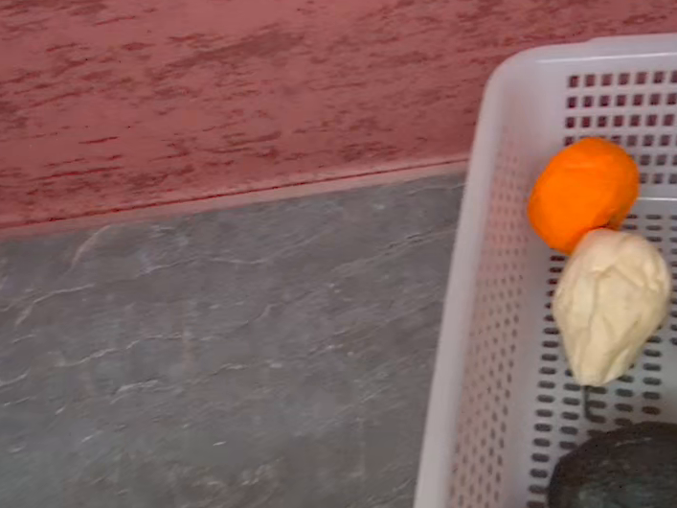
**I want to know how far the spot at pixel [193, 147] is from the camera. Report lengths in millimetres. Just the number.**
581

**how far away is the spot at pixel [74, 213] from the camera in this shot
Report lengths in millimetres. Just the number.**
636

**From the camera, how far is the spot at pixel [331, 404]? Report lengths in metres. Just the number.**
0.453

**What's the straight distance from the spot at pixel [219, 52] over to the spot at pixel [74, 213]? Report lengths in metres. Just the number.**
0.234

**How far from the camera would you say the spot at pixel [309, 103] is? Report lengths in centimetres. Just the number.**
53.7

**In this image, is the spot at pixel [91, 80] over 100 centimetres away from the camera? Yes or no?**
no

